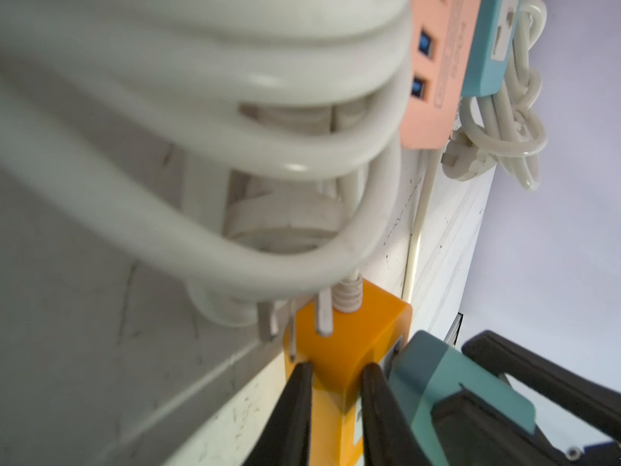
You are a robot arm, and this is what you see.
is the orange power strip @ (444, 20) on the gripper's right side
Yes.
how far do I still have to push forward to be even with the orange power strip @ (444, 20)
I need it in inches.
1.1
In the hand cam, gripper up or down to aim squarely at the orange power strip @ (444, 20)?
up
